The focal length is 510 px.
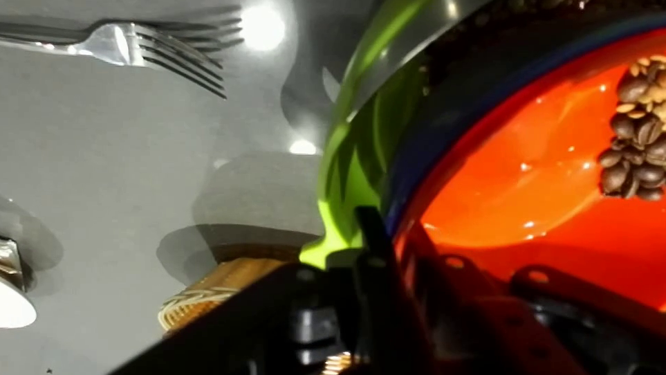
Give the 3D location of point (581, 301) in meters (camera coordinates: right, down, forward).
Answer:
(0.054, 0.025, 0.115)

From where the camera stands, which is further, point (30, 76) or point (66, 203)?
point (66, 203)

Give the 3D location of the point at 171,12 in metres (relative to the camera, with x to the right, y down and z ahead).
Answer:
(-0.069, -0.075, 0.214)

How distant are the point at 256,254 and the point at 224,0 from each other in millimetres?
220

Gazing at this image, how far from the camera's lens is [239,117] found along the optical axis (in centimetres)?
26.2

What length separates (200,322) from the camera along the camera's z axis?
0.330 ft

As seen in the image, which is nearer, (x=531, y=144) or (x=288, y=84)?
(x=531, y=144)

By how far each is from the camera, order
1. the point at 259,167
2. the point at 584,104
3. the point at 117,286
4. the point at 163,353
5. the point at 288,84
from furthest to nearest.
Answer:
the point at 117,286 > the point at 259,167 > the point at 288,84 > the point at 584,104 > the point at 163,353

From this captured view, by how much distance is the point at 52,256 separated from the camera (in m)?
0.438

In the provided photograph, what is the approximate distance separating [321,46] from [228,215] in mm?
161

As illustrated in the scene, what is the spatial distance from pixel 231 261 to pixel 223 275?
0.028 metres

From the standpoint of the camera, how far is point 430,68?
19.6 cm

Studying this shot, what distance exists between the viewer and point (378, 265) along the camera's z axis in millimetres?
127

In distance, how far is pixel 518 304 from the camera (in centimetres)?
10.5

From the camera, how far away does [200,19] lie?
0.705ft

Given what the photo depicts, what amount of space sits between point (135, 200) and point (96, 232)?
0.242 ft

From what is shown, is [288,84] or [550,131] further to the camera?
[288,84]

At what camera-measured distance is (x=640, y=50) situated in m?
0.123

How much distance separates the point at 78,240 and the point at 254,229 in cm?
16.3

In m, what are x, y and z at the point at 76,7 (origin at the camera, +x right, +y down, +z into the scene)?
(-0.113, -0.079, 0.216)

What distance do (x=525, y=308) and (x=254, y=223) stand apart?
0.260m

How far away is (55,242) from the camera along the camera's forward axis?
41.3cm

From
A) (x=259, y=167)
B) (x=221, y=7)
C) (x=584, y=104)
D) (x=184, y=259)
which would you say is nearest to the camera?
(x=584, y=104)
